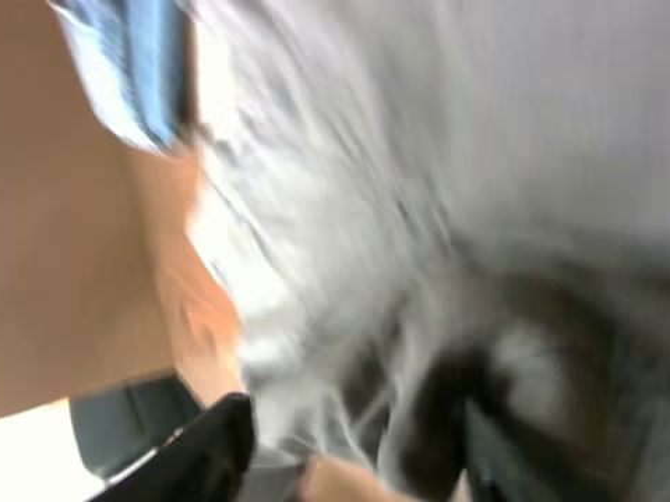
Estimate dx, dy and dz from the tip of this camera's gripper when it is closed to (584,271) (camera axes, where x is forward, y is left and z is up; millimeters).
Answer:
(40, -72, 28)

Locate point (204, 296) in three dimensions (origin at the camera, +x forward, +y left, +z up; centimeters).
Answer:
(55.9, 15.8, -5.5)

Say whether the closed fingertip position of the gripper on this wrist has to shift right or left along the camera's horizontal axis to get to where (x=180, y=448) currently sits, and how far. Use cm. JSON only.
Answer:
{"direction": "left", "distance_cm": 2.7}

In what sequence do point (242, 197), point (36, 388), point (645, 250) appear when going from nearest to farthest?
1. point (645, 250)
2. point (242, 197)
3. point (36, 388)

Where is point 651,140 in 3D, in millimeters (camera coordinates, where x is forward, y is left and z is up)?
(115, -84, 29)

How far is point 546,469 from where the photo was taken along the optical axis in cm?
6.1

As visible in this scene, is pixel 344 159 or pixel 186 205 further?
pixel 186 205

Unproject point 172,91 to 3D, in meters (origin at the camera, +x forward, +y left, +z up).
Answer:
(0.411, 0.145, 0.143)

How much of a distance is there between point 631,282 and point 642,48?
2.49 inches

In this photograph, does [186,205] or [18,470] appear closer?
[186,205]

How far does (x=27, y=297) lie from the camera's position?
0.742 meters

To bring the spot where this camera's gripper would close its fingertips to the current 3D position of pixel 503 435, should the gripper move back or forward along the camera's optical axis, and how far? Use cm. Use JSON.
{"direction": "back", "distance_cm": 2.1}

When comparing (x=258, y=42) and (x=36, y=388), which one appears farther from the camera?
(x=36, y=388)

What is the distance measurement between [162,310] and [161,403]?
0.747 m

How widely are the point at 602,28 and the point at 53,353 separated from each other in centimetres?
88.0

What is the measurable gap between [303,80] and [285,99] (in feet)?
0.084

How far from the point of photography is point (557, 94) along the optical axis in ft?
0.438

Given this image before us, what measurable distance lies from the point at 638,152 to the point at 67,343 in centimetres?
87.0

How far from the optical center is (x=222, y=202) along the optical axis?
38.6cm

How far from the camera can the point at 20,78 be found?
0.703 m

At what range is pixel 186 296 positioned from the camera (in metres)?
0.643

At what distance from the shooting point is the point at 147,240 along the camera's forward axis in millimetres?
794

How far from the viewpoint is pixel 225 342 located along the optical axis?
20.86 inches

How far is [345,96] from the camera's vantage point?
220 mm

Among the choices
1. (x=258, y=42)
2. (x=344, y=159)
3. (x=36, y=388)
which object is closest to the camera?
(x=344, y=159)

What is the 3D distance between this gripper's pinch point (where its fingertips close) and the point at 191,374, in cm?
72.9

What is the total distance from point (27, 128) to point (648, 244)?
2.751 ft
